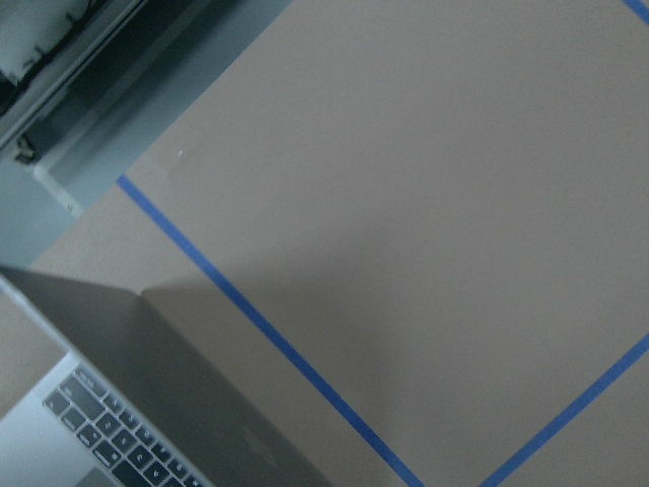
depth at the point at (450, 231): 37.8cm
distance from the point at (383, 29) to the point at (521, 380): 30.3cm
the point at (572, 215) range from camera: 37.2cm
